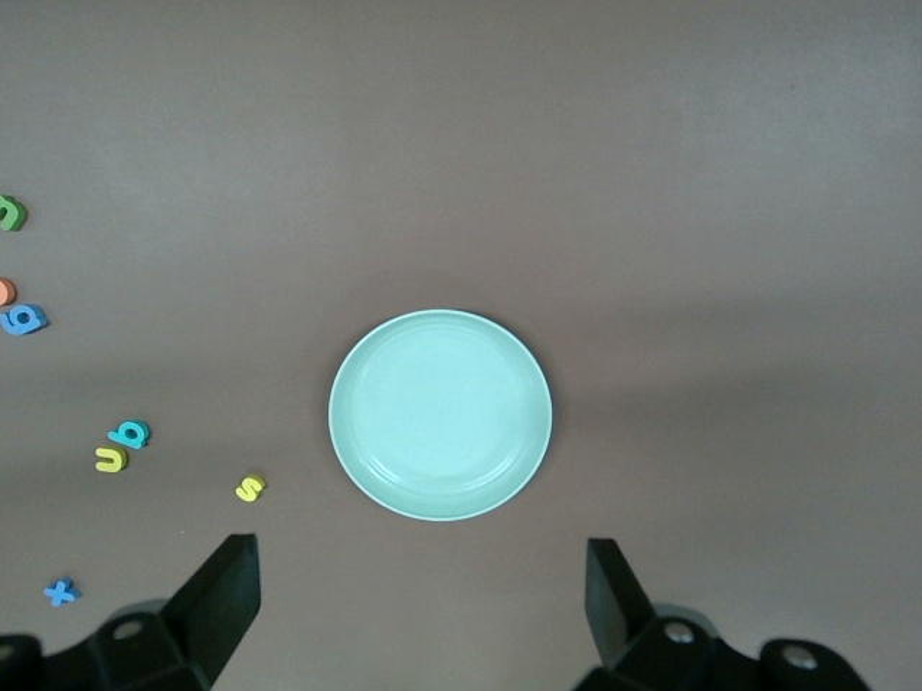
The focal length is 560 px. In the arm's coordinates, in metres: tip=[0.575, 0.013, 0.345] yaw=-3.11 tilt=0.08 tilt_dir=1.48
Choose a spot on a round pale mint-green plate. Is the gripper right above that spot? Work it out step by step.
Round pale mint-green plate: at (440, 399)
Where the gripper would land: (452, 341)
Gap right in the picture ≈ -0.012 m
Gap up in the picture ≈ -0.055 m
Picture right, in the arm's axes = (cos(yaw), sin(yaw)) = (cos(-3.11), sin(-3.11)) = (-1.000, -0.032)
Picture up, in the arm's axes = (-sin(yaw), cos(yaw)) = (0.032, -1.000)
Move = gap right * picture right + gap up * picture up = -0.012 * (-1.000, -0.032) + (-0.055) * (0.032, -1.000) = (0.010, 0.055) m
New position = tip + move = (0.575, 0.013) + (0.010, 0.055) = (0.585, 0.068) m
Length of the move = sqrt(0.010^2 + 0.055^2) = 0.056 m
Lined up (within 0.02 m)? 0.056 >= 0.02, so no
